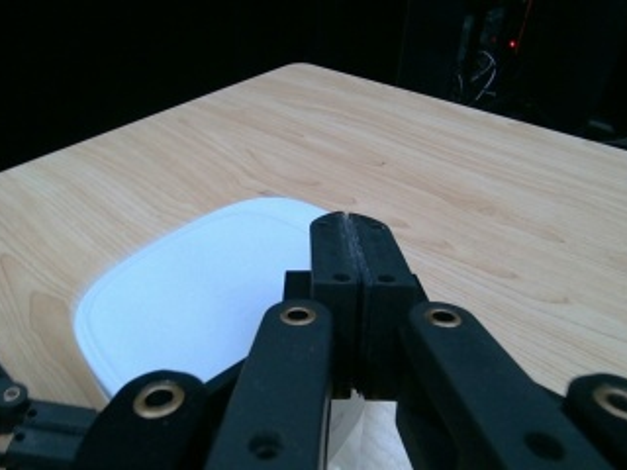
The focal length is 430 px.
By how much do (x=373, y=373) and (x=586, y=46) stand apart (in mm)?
1457

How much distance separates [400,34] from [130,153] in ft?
3.840

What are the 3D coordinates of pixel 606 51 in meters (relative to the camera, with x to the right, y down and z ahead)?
(0.796, -0.498, 1.153)

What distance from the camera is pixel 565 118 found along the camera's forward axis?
1.331m

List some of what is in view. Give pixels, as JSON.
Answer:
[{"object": "lid", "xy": [181, 294]}]

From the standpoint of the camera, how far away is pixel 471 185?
37.6cm

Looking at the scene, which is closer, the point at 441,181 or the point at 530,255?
the point at 530,255

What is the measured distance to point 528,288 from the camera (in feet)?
0.918

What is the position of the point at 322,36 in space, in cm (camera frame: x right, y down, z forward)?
(2.2, -50.6, 108.0)

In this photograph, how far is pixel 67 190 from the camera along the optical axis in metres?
0.384

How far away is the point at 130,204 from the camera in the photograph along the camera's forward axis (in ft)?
1.200

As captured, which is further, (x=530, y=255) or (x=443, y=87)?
(x=443, y=87)

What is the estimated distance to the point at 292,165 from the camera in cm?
40.9

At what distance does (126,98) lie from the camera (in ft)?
2.416

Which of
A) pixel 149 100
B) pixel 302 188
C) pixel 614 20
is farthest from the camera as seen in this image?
pixel 614 20

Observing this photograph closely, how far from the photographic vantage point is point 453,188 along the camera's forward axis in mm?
371

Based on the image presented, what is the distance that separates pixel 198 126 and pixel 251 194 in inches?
6.10

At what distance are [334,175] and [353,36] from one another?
0.935 m
